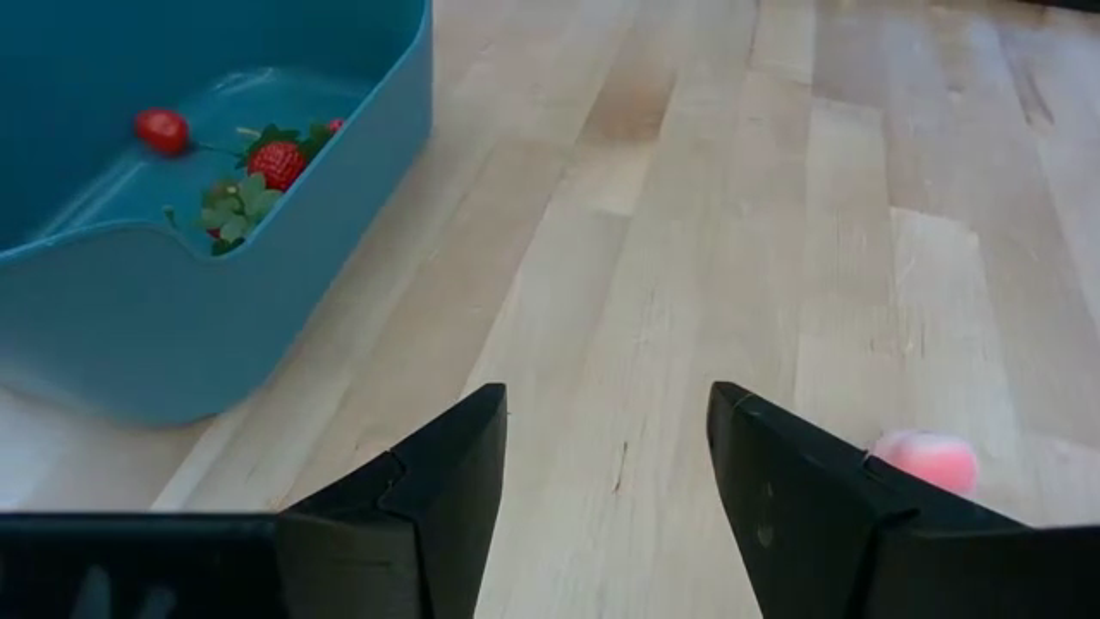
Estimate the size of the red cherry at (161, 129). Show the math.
True size ≈ 2.5 cm
Endpoints: (161, 109), (161, 153)
Size in the image = 153 - 109 = 44 px
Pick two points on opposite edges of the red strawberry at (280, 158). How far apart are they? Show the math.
True size ≈ 2.3 cm
Endpoints: (265, 179), (292, 143)
Size in the image = √((292 - 265)² + (179 - 143)²) = 45 px
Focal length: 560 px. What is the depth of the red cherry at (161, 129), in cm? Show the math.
Distance = focal length × true size / size in the image = 560 × 2.5 / 44 = 31.8 cm
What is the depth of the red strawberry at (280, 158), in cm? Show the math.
Distance = focal length × true size / size in the image = 560 × 2.3 / 45 = 28.6 cm
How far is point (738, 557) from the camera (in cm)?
20.5
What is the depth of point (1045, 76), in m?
0.41
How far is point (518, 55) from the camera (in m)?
0.40
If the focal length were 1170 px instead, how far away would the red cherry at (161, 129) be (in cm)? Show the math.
Distance = focal length × true size / size in the image = 1170 × 2.5 / 44 = 66.5 cm
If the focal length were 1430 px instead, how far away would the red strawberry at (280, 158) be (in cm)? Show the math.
Distance = focal length × true size / size in the image = 1430 × 2.3 / 45 = 73.1 cm
